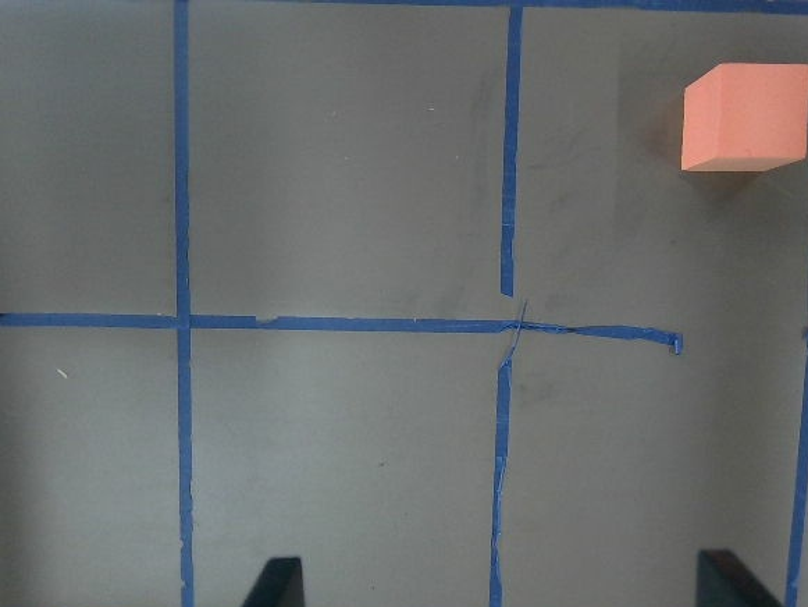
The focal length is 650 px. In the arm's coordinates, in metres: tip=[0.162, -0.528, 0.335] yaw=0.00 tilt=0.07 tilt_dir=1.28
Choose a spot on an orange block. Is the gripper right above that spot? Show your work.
Orange block: pixel (746, 110)
Going straight down, the gripper lands at: (459, 396)
Error right in the image ≈ 0.190 m
Error up in the image ≈ 0.190 m
Image right, in the arm's axes = (cos(yaw), sin(yaw)) = (cos(0.00), sin(0.00)) = (1.000, 0.000)
Image up, in the arm's axes = (-sin(yaw), cos(yaw)) = (0.000, 1.000)
Move = error right × image right + error up × image up = 0.190 × (1.000, 0.000) + 0.190 × (0.000, 1.000) = (0.190, 0.190) m
Goal = tip + move = (0.162, -0.528) + (0.190, 0.190) = (0.352, -0.338) m
Distance to move = √(0.190² + 0.190²) = 0.269 m
Lined up (within 0.02 m)? 0.269 ≥ 0.02, so no
